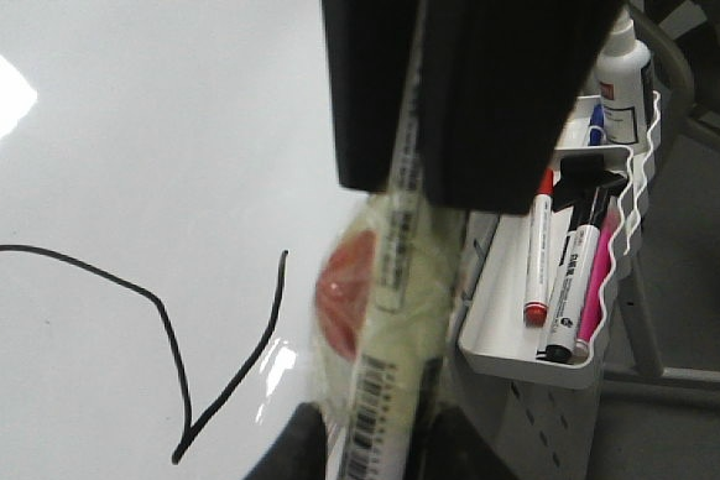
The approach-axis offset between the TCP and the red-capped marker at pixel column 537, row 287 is 29.2 centimetres.
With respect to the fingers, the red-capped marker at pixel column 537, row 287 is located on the right.
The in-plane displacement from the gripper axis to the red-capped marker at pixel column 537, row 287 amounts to 11.5 centimetres right and 8.6 centimetres down.
